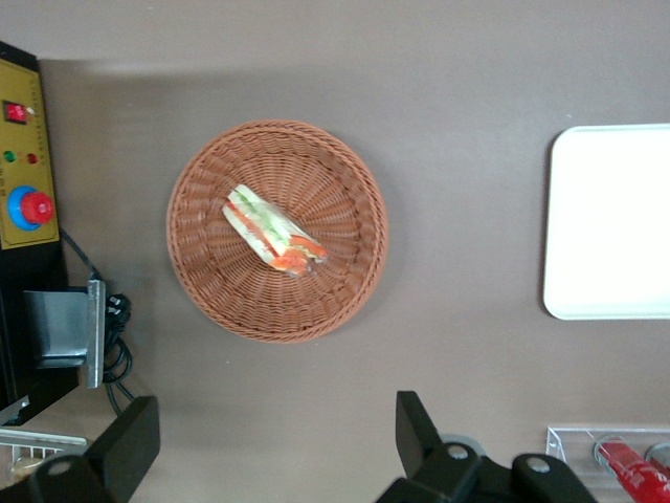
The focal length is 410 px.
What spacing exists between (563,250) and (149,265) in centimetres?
60.8

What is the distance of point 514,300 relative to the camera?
591 millimetres

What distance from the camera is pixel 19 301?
516 millimetres

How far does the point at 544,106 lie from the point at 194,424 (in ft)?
2.31

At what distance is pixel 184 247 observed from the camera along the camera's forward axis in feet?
1.84

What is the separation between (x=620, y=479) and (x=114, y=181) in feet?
2.73

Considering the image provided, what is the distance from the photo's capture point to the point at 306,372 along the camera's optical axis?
0.63 m

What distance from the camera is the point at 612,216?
0.56m

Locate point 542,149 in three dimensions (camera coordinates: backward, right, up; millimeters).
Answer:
(-556, 282, 148)

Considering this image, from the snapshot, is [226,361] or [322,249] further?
[226,361]

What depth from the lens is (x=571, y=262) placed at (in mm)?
576

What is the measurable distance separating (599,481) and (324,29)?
0.79m

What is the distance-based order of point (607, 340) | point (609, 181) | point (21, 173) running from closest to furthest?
point (21, 173) < point (609, 181) < point (607, 340)

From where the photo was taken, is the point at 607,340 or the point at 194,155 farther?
the point at 607,340

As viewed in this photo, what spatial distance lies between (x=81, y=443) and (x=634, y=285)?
0.89 m

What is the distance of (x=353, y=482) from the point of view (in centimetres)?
65.1

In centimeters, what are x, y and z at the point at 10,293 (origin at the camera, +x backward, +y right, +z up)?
(-50.1, -40.6, -4.6)

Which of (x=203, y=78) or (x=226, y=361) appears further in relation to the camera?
(x=226, y=361)

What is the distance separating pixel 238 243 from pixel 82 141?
0.892ft

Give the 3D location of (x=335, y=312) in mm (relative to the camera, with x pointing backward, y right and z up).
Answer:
(-571, -4, -79)

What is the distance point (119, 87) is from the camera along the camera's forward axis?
57.3 centimetres

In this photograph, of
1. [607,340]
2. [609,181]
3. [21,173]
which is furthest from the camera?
[607,340]

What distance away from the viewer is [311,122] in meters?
0.57
